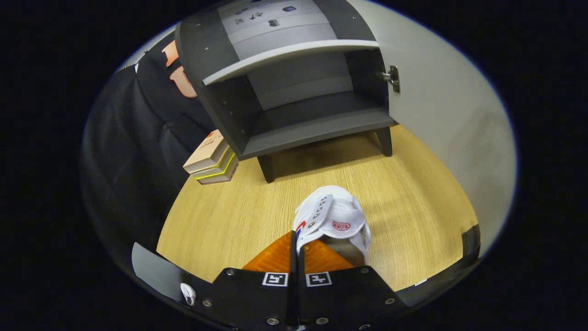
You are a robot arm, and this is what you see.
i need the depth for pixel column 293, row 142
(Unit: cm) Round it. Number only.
27

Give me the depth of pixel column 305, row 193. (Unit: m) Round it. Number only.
0.30

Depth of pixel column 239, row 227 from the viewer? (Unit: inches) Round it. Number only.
11

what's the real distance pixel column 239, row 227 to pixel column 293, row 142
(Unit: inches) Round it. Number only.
9

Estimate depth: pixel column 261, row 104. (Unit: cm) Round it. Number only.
47

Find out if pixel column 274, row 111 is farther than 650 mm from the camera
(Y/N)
N.

